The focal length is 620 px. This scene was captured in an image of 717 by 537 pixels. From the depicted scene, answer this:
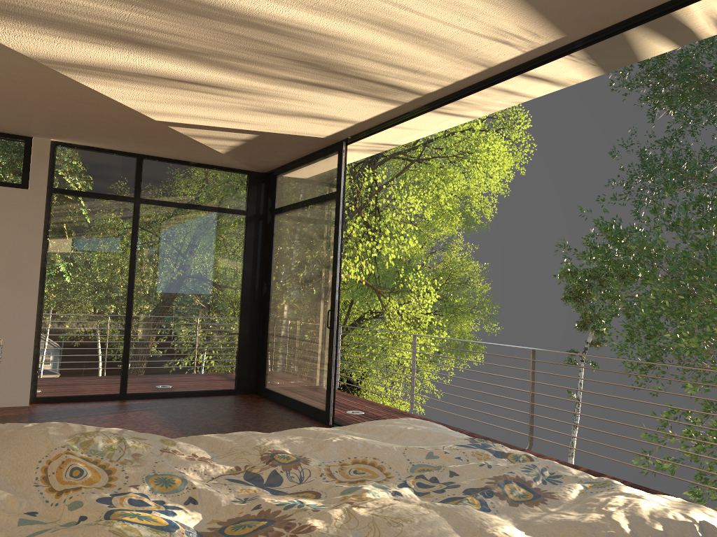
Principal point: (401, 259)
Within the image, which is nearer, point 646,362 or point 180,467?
point 180,467

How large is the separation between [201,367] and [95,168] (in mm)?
2279

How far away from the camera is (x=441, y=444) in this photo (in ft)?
7.22

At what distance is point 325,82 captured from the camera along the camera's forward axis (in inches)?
141

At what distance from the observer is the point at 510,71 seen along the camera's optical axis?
145 inches

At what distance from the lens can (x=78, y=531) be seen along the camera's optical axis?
3.50 feet

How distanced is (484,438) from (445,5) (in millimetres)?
3546

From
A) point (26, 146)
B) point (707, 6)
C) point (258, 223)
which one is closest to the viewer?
point (707, 6)

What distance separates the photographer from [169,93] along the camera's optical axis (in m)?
3.54

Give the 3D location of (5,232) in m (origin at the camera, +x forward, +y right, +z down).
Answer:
(5.59, -3.58, -0.24)

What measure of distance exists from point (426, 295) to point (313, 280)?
5707mm

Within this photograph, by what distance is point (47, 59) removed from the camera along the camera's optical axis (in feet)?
9.24

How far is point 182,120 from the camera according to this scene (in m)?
4.22

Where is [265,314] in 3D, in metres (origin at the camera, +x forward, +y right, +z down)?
(6.87, -1.52, 0.62)

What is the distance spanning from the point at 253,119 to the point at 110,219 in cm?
263

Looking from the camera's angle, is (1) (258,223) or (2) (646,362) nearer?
(2) (646,362)

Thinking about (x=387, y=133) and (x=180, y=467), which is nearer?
(x=180, y=467)

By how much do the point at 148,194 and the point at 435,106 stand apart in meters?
3.47

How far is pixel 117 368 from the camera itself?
6.15 metres

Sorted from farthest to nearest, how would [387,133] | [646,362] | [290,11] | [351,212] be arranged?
[351,212] > [387,133] > [646,362] > [290,11]

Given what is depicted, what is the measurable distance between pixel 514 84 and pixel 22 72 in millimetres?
2823

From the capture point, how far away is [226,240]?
678cm

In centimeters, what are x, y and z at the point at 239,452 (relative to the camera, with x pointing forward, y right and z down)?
(190, -50, 59)
